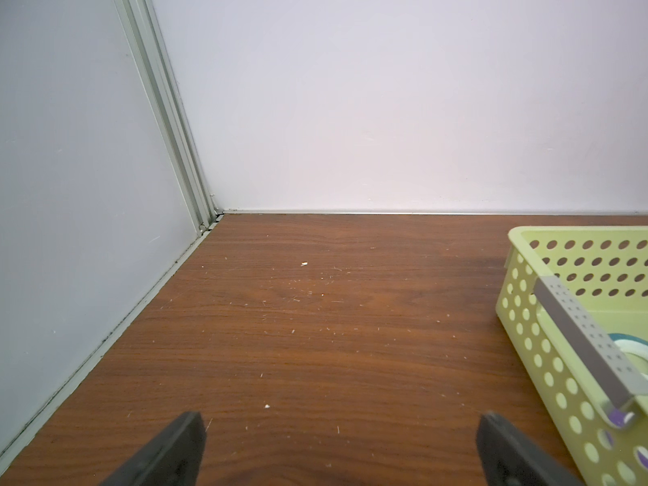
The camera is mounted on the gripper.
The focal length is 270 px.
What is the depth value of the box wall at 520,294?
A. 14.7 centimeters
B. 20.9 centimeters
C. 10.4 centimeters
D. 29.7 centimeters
B. 20.9 centimeters
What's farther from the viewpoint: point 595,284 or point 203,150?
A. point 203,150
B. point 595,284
A. point 203,150
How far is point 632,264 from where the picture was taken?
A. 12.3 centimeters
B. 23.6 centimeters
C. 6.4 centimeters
B. 23.6 centimeters
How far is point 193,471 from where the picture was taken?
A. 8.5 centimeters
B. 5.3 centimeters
A. 8.5 centimeters
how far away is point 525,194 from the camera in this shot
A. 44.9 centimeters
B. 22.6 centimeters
A. 44.9 centimeters
